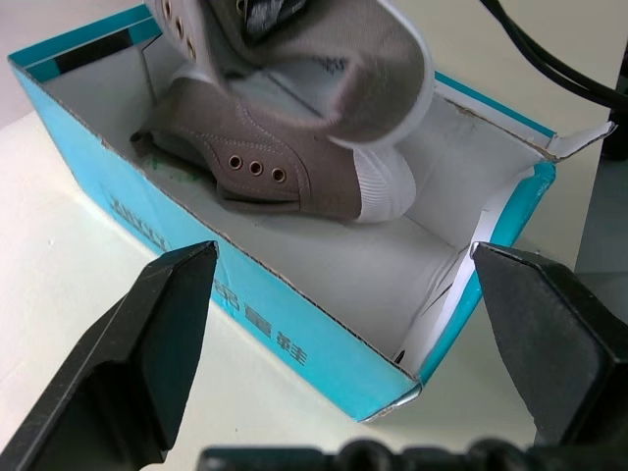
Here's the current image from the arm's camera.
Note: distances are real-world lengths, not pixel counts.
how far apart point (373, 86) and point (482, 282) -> My estimate is 9 centimeters.
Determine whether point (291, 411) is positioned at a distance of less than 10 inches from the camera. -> yes
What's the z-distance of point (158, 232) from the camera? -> 19 centimeters or so.
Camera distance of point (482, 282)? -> It's about 10 centimeters away.
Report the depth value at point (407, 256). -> It's roughly 25 centimeters from the lens.
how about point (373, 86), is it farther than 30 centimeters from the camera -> no
